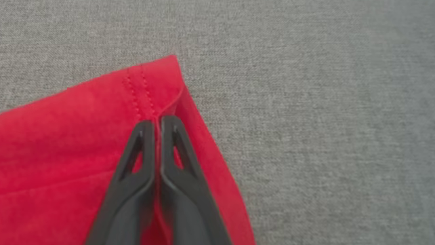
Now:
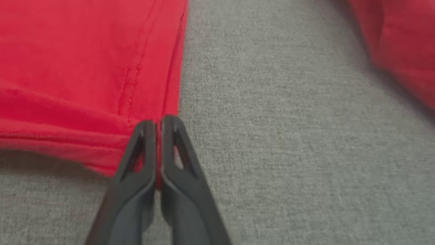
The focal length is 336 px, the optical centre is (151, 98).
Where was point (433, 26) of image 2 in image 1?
out of view
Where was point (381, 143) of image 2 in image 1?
out of view
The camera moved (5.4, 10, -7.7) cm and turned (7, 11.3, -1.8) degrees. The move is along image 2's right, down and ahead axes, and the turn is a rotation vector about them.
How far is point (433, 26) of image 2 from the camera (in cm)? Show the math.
In image 1: out of view, so can't triangulate
Depth ≈ 15.0 cm
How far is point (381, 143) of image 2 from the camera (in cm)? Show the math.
In image 1: out of view, so can't triangulate
Depth ≈ 15.3 cm
